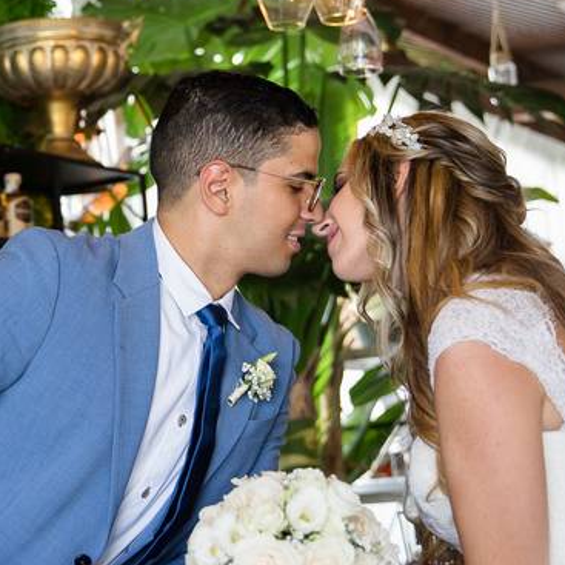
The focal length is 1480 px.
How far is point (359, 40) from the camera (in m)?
3.48
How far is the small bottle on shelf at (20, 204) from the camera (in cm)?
428.5
